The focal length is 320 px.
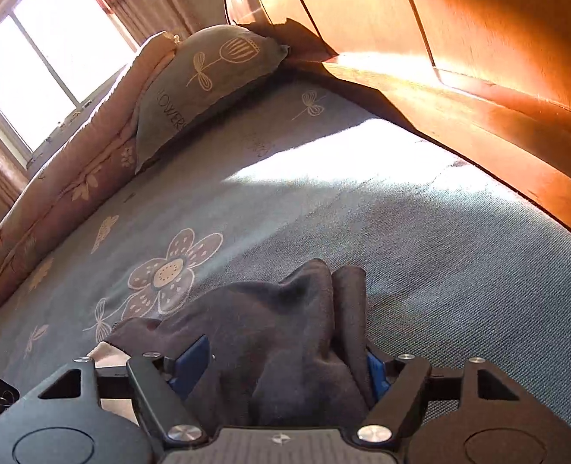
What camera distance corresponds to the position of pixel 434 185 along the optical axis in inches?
9.01

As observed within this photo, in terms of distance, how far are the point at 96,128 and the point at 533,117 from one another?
0.941 meters

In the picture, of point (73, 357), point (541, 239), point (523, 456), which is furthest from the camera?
point (73, 357)

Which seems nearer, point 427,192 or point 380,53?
point 427,192

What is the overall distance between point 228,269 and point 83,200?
2.548ft

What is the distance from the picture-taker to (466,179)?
216mm

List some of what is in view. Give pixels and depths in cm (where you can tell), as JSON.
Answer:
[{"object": "rolled pink quilt", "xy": [55, 194], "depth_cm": 81.4}, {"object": "grey flower-print pillow", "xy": [206, 77], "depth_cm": 63.0}, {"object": "orange wooden headboard", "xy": [508, 77], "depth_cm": 14.3}, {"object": "dark brown outer fabric", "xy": [283, 323]}, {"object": "window", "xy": [46, 69]}]

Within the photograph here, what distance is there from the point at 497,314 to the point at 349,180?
0.183 meters

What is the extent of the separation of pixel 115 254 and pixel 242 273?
32.7cm

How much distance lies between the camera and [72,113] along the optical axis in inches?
79.69

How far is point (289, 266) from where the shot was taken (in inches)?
9.62

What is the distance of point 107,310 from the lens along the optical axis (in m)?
0.366

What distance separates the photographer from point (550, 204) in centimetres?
15.3

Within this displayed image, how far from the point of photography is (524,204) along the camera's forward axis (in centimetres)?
17.3

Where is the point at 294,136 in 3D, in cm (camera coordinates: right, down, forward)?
(1.2, -13.3, 43.5)

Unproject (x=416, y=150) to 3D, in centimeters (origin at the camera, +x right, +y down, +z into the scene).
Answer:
(12.0, -7.7, 27.3)

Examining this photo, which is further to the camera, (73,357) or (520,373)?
(73,357)

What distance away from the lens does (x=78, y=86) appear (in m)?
1.968
